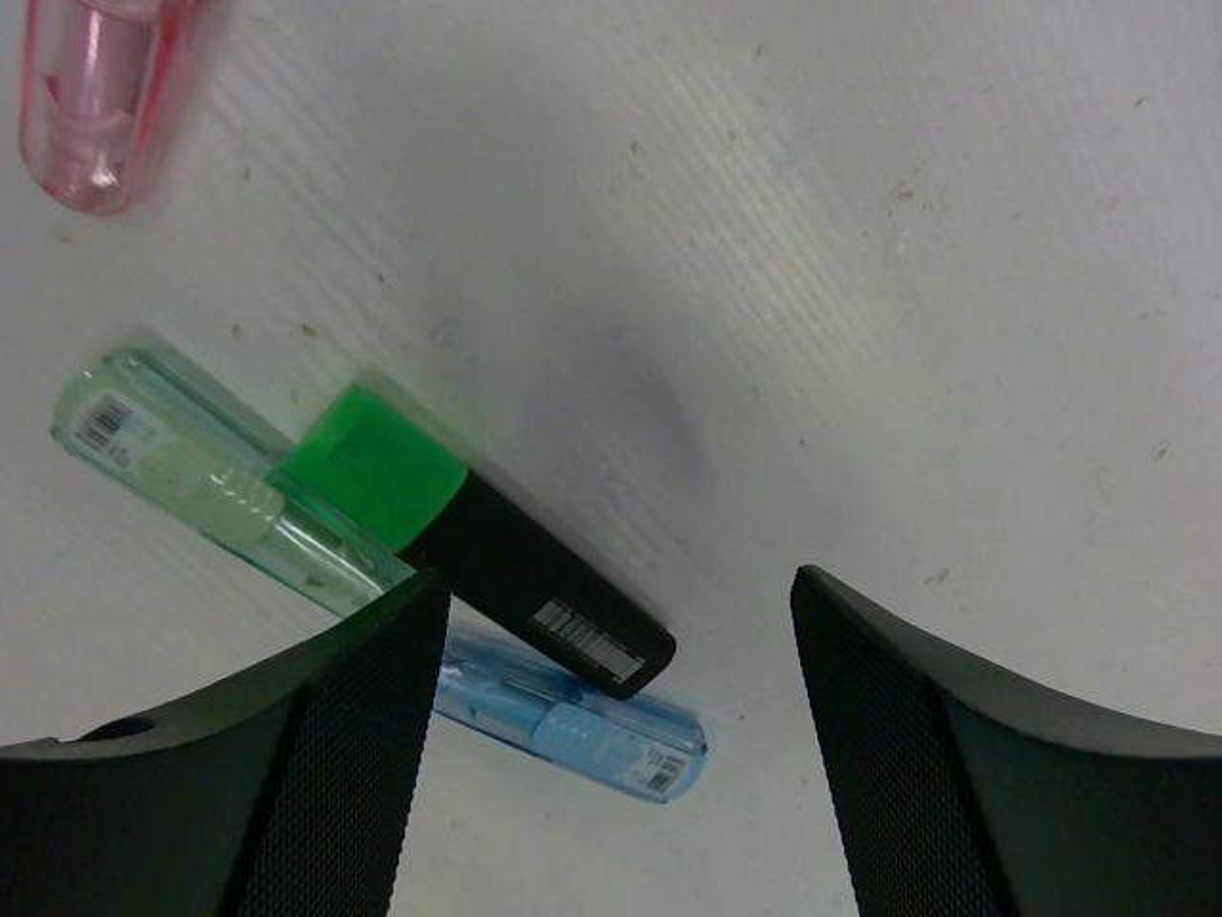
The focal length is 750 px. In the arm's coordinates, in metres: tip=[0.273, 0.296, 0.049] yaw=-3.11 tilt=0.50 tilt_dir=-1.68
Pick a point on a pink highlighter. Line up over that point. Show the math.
Pink highlighter: pixel (100, 65)
Spot straight below the gripper: (608, 485)
Error right in the image ≈ -0.092 m
Error up in the image ≈ 0.090 m
Image right, in the arm's axes = (cos(yaw), sin(yaw)) = (cos(-3.11), sin(-3.11)) = (-1.000, -0.032)
Image up, in the arm's axes = (-sin(yaw), cos(yaw)) = (0.032, -1.000)
Move = error right · image right + error up · image up = -0.092 · (-1.000, -0.032) + 0.090 · (0.032, -1.000) = (0.095, -0.087) m
New position = tip + move = (0.273, 0.296) + (0.095, -0.087) = (0.368, 0.209) m
Length of the move = √(0.095² + (-0.087)²) = 0.129 m
Lined up before moving (within 0.02 m)? 0.129 ≥ 0.02, so no
